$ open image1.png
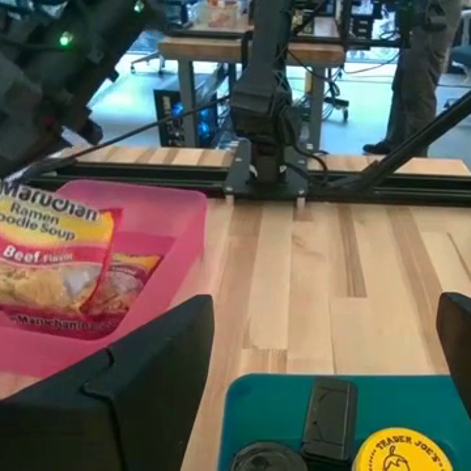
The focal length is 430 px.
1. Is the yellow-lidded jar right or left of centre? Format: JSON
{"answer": "right"}
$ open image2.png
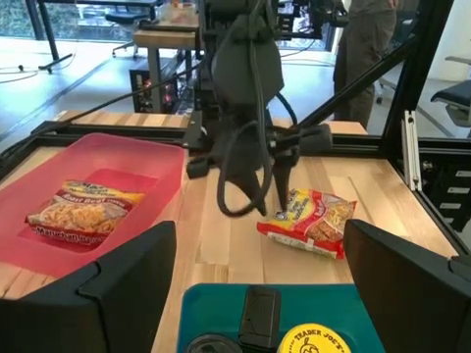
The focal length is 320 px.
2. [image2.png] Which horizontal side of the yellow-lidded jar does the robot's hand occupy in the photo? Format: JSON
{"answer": "left"}
